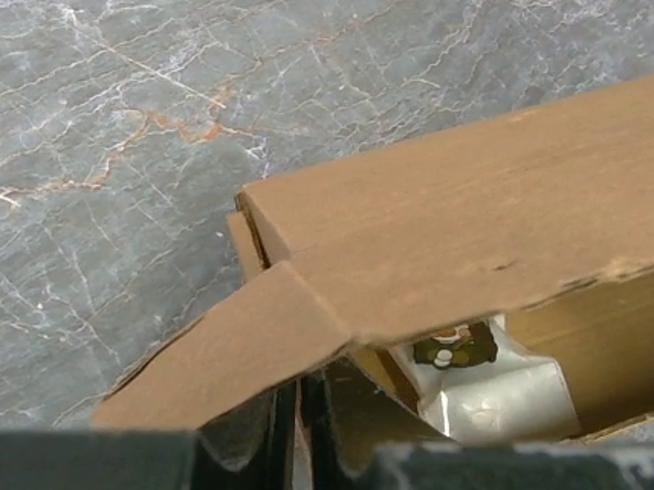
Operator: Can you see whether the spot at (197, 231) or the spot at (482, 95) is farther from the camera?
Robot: The spot at (482, 95)
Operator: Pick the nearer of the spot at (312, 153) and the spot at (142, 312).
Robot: The spot at (142, 312)
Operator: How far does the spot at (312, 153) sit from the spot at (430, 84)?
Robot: Approximately 6.7 centimeters
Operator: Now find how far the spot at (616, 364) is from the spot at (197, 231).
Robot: Approximately 16.2 centimeters
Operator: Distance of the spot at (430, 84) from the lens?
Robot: Approximately 27.1 centimeters
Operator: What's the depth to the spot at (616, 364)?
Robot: Approximately 21.7 centimeters
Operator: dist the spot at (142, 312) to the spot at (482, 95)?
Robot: Approximately 17.6 centimeters
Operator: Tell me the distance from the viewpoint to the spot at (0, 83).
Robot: Approximately 23.6 centimeters
